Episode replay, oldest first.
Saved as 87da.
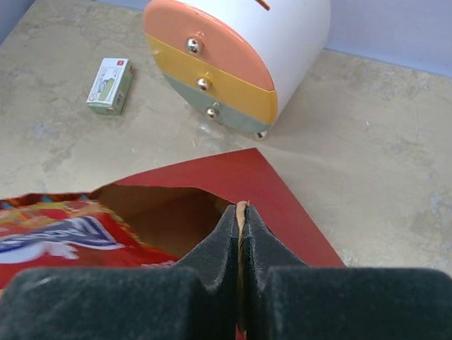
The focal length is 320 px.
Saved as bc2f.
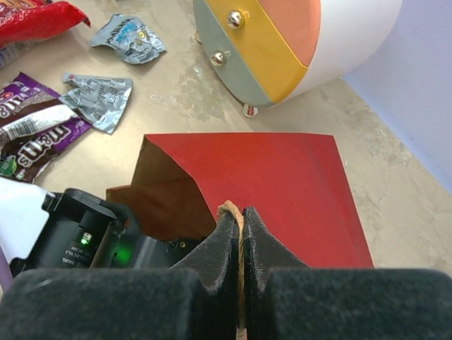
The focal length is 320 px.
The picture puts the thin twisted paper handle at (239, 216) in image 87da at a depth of 128 mm.
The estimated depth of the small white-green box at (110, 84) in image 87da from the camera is 630 mm.
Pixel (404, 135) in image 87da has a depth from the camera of 556 mm.
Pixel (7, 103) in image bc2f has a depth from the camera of 405 mm.
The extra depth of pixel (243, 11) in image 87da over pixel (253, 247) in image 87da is 284 mm.
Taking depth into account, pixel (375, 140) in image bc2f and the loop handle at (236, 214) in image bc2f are 553 mm apart.
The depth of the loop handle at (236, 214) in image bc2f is 129 mm.
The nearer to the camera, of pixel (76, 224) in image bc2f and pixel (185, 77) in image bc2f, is pixel (76, 224) in image bc2f.
